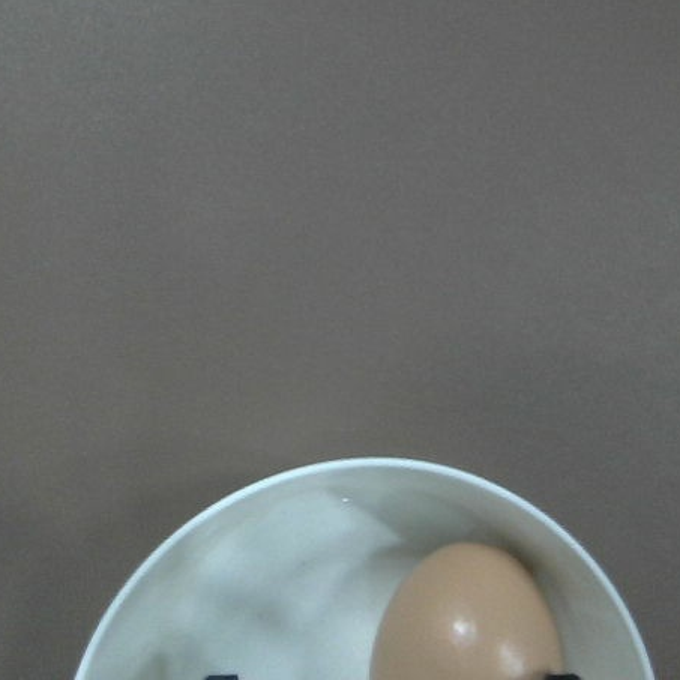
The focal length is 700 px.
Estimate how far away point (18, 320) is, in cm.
18.2
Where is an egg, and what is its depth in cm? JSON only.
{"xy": [469, 616], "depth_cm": 14.5}
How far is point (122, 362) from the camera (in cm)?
18.3
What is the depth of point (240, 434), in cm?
18.4
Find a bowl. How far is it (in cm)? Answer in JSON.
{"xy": [272, 589], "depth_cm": 17.6}
